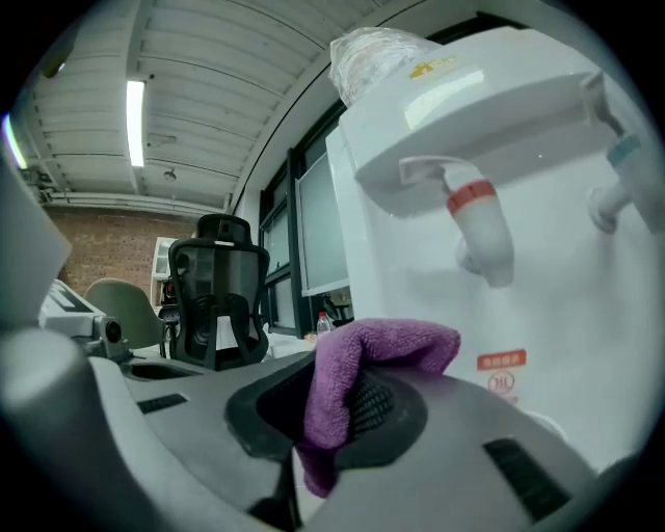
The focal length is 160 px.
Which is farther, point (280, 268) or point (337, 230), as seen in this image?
point (280, 268)

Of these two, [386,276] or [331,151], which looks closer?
[386,276]

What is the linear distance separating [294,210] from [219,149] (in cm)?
159.9

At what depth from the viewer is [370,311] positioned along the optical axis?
107mm

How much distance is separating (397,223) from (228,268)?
82.3 centimetres

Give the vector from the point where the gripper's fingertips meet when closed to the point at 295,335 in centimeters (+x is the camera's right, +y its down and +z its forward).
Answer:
(-33.0, 52.6, 124.2)

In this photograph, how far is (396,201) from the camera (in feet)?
0.38

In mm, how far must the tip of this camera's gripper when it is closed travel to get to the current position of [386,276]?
66

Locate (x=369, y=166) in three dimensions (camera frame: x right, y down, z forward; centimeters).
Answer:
(2.8, -7.9, 10.5)

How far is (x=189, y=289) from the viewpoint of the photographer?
1.927 ft

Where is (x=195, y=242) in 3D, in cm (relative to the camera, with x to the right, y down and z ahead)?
(-61.8, -12.9, 57.3)

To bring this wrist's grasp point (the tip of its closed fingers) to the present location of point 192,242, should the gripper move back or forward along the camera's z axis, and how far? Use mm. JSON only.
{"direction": "forward", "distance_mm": 458}

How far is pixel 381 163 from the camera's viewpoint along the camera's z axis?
0.327 ft

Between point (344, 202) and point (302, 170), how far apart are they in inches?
73.94

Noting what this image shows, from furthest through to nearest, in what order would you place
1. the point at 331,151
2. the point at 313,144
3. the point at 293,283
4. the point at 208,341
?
the point at 313,144
the point at 293,283
the point at 208,341
the point at 331,151

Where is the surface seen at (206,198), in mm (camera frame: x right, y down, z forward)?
(-2272, -1297, 2230)

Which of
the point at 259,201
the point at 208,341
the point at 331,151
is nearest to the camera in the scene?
the point at 331,151

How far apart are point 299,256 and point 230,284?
708 mm

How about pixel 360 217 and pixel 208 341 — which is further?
pixel 208 341

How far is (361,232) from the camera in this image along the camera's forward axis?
0.12 metres

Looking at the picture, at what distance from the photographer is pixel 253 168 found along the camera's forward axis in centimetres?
182.1

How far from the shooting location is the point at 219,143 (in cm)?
148.0

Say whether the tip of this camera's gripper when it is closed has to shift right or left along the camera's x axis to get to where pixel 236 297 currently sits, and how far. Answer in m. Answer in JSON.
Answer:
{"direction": "left", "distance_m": 0.494}

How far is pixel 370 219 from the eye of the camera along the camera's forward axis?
0.378 feet

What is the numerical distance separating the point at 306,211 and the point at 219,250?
92.4cm

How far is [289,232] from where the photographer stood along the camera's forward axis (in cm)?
140.0

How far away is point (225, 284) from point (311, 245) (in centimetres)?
75.8
